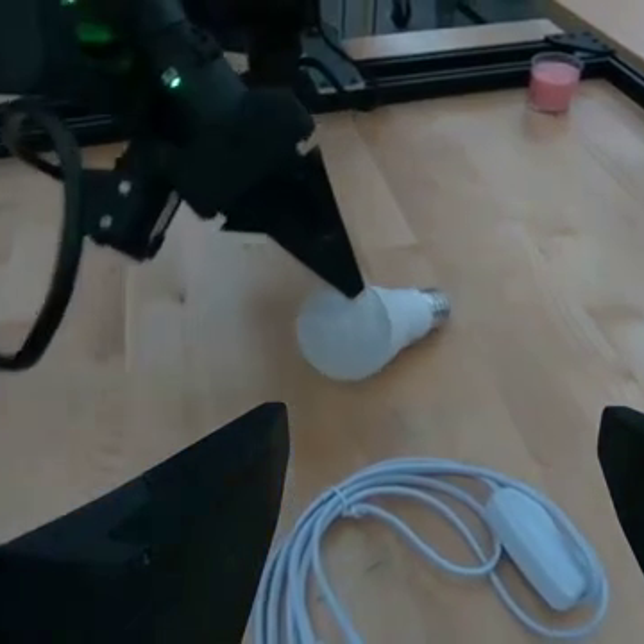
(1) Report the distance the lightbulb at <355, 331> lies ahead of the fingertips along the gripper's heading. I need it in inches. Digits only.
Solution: 8.2
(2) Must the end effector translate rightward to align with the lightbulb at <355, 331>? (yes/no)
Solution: No.
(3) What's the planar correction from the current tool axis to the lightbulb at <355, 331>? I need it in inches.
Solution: left 1.1 and down 2.4
